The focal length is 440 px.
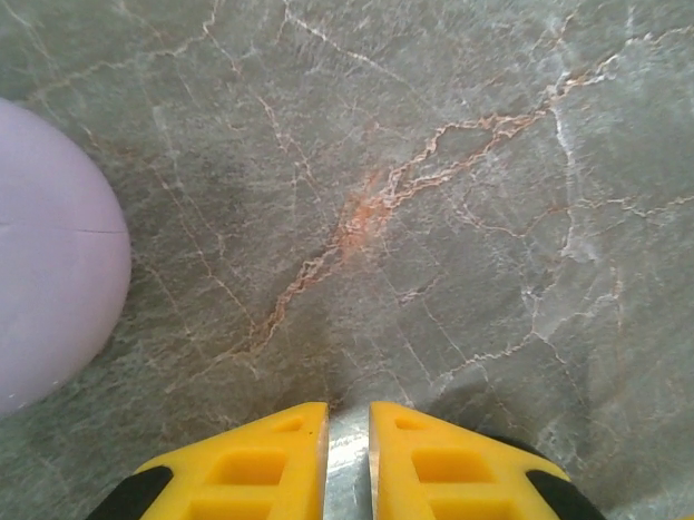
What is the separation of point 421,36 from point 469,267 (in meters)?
0.055

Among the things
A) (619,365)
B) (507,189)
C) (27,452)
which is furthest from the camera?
(619,365)

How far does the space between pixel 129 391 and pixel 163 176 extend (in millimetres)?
42

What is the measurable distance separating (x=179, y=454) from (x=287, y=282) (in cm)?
3.9

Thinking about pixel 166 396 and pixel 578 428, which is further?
pixel 578 428

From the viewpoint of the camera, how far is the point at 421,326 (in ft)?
0.349

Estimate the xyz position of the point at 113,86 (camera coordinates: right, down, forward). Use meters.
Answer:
(-0.042, -0.031, 0.077)

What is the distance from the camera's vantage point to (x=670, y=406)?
0.480 feet

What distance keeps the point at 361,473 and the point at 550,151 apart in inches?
3.74

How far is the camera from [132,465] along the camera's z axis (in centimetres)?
8.5

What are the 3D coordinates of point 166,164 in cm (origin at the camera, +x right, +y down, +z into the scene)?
(-3.4, -1.8, 8.2)

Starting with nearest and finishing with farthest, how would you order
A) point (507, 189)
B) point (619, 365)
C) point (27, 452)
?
point (27, 452)
point (507, 189)
point (619, 365)

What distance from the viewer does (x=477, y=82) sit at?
105 millimetres

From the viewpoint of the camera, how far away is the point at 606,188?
0.125 m

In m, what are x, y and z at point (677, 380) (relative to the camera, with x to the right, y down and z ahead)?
(0.110, 0.040, 0.146)

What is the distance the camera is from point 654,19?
0.408 feet

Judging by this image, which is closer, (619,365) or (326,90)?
(326,90)

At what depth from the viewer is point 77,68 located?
0.245 feet

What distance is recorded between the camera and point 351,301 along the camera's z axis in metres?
0.099

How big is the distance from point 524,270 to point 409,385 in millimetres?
43

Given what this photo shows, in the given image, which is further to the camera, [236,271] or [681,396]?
[681,396]

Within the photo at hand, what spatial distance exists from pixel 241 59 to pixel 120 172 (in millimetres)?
31

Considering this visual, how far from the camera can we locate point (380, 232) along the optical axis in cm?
10.0
